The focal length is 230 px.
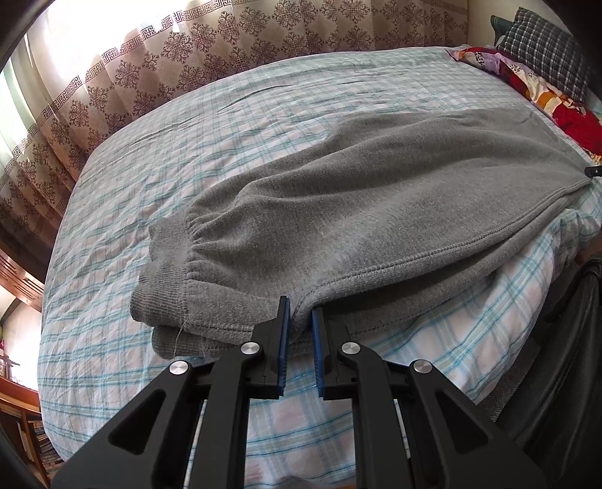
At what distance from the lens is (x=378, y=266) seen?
0.427 ft

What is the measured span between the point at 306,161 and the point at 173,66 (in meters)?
0.77

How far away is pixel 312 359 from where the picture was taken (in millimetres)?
133

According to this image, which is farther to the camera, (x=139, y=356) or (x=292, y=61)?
(x=292, y=61)

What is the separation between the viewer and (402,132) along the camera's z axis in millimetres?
211

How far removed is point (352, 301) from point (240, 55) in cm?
88.3

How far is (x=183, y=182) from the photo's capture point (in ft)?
0.94

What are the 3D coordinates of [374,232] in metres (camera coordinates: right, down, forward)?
(0.052, -0.010, 0.153)

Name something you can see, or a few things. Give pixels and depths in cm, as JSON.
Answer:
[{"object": "bed", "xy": [187, 124], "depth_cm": 40.3}, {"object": "pants", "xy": [376, 196], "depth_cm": 18.2}]

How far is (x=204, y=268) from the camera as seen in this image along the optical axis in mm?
148

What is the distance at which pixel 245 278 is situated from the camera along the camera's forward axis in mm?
153

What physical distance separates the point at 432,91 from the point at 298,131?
13.29 inches

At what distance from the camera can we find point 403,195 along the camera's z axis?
177 millimetres

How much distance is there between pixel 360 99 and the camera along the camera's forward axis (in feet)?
1.15

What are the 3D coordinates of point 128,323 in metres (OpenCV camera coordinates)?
(-0.162, 0.073, 0.168)

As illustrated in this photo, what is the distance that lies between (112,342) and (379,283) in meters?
0.24

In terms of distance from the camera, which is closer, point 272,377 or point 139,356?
point 272,377
